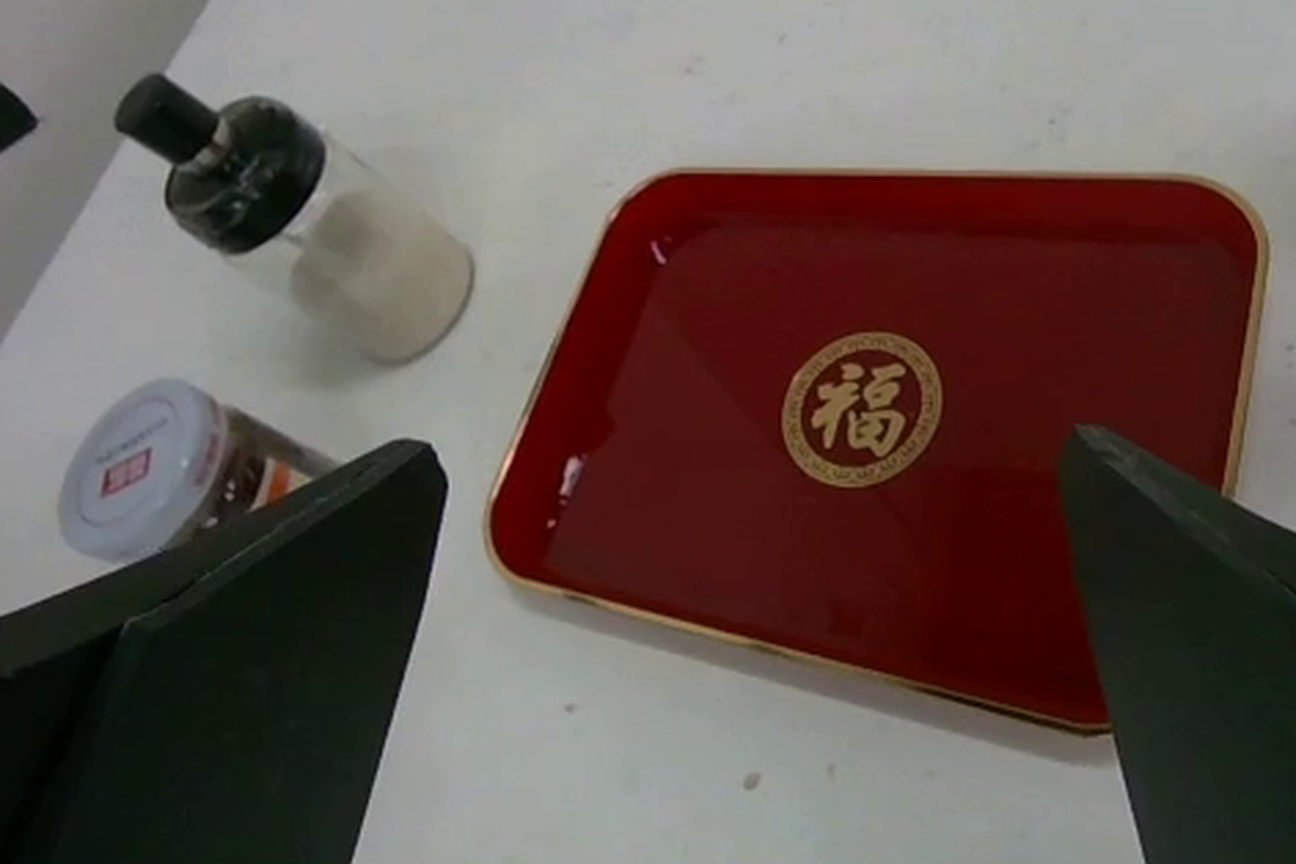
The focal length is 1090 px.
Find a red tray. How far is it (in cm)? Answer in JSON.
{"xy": [818, 383], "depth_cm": 36.9}
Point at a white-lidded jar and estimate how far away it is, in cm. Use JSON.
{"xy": [177, 460], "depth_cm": 34.3}
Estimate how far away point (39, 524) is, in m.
0.513
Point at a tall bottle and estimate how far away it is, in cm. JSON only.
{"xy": [268, 191], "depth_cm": 38.4}
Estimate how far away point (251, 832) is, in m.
0.096
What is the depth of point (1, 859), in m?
0.066
